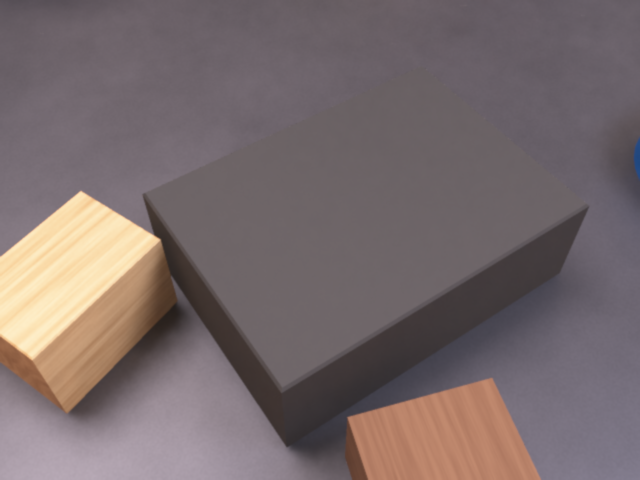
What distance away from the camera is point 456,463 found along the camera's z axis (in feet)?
0.58

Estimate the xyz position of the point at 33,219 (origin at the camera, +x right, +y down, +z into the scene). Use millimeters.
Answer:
(-103, -7, 260)

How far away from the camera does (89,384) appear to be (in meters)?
0.22

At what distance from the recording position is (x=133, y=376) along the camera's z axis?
0.22 metres

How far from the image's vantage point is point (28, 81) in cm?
30.7

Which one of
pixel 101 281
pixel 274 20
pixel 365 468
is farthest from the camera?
pixel 274 20

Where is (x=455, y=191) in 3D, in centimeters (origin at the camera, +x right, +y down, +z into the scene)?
(4.1, -1.5, 21.9)

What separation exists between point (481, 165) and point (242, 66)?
132 millimetres

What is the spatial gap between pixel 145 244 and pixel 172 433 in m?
0.06

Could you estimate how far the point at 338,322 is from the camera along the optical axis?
191 millimetres

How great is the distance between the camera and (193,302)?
0.23 meters

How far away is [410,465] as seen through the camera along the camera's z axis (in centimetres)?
17.7

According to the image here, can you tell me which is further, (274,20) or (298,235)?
(274,20)

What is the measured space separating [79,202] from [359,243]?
0.09 meters

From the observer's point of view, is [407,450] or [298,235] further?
[298,235]

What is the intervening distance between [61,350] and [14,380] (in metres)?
0.04

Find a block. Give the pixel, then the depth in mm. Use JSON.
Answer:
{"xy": [79, 298], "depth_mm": 199}

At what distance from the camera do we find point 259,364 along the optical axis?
0.610 ft
